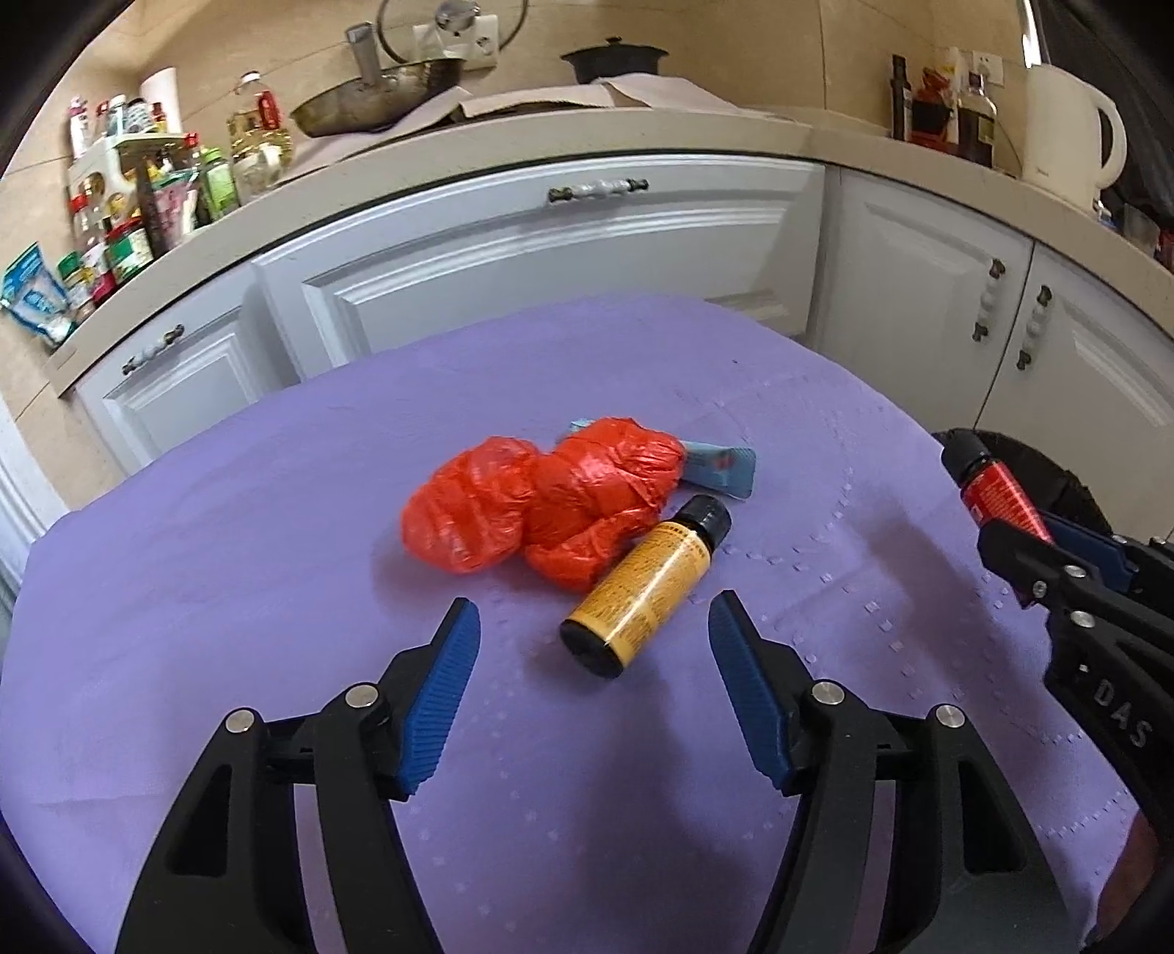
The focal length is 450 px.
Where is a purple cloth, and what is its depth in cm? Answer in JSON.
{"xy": [588, 813], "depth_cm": 10.2}
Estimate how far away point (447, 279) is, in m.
0.45
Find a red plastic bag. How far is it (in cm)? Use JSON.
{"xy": [462, 521], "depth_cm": 14.0}
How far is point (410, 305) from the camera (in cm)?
45.0
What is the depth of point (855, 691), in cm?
11.6
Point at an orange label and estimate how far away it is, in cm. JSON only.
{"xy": [633, 601], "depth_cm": 12.7}
